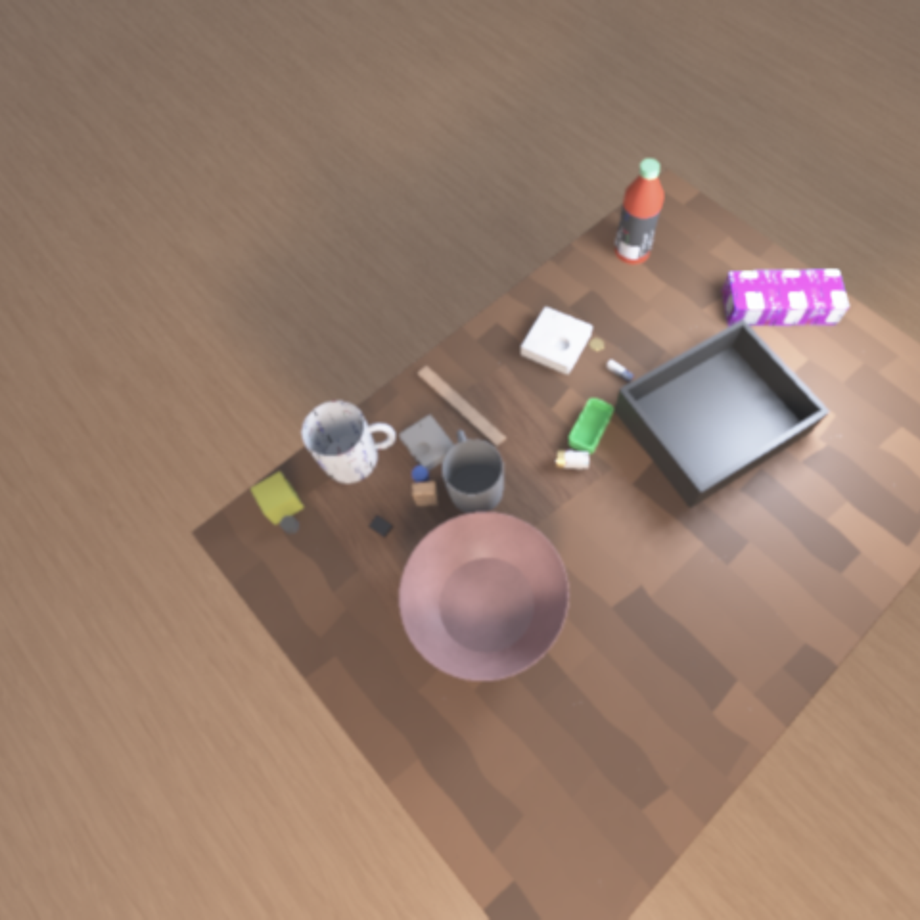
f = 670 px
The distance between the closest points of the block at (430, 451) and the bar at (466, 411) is 43 mm.
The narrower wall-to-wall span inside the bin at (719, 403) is 191 mm.
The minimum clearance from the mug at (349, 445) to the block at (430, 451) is 20 mm.
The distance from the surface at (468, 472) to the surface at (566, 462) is 158 mm.
